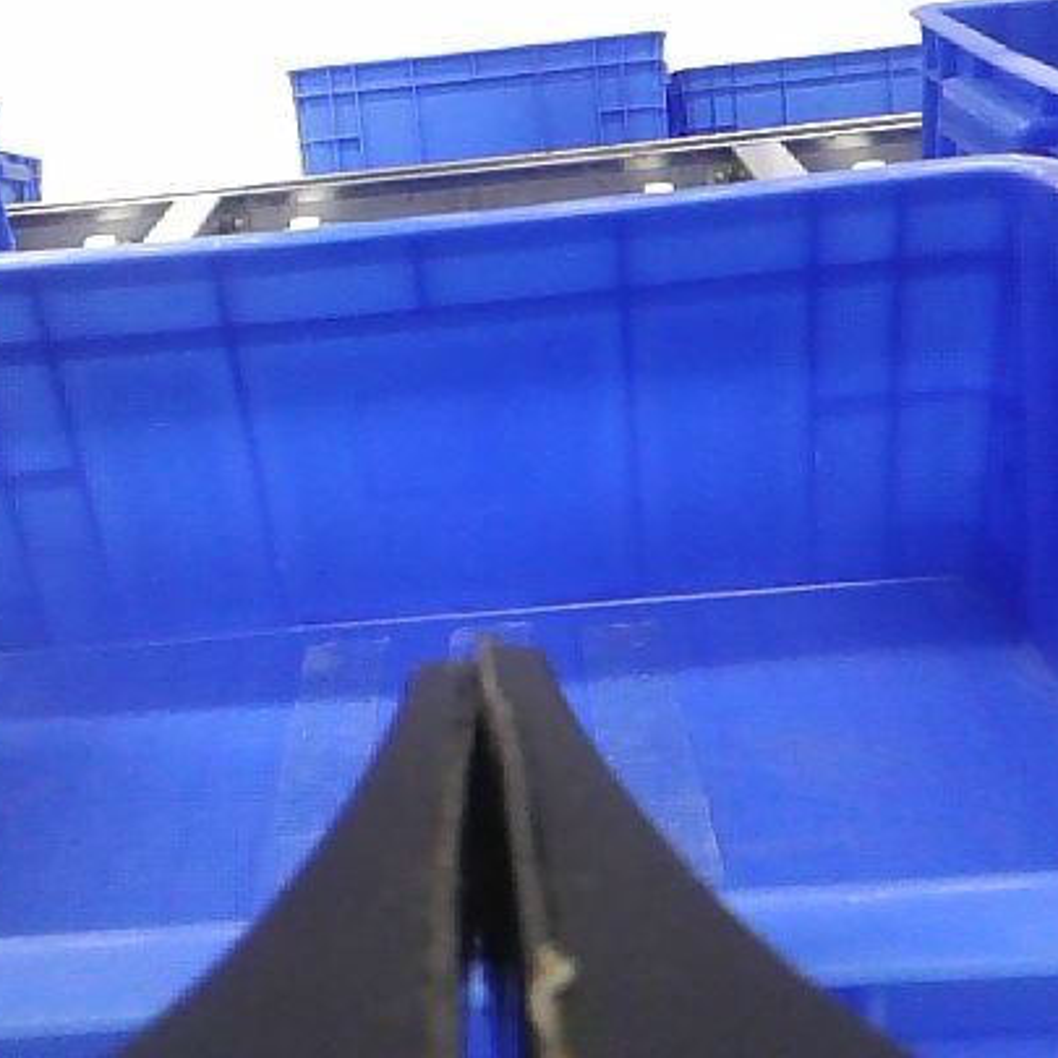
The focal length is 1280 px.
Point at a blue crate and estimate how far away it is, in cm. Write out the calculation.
Location: (581, 92)
Edge pixels: (298, 123), (664, 84)
Size in the image = sqrt((664 - 298)^2 + (123 - 84)^2) = 368 px
Actual size ≈ 42.9 cm
Depth = focal length * actual size / size in the image = 1280 * 42.9 / 368 = 149.2 cm
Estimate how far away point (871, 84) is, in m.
1.818
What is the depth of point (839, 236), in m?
0.438
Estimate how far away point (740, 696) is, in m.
0.445
